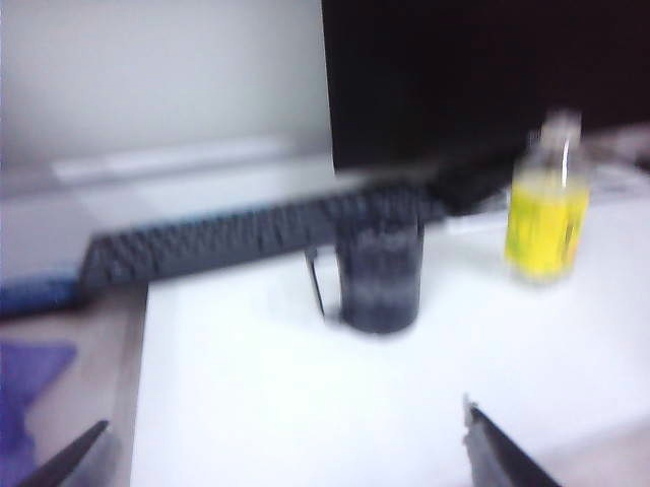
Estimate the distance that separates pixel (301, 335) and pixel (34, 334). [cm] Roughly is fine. 33 centimetres
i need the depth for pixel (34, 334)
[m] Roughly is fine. 0.53 metres
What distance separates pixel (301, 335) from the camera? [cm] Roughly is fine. 42 centimetres
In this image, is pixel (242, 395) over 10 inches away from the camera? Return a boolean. true
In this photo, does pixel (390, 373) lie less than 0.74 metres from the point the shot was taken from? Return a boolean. true
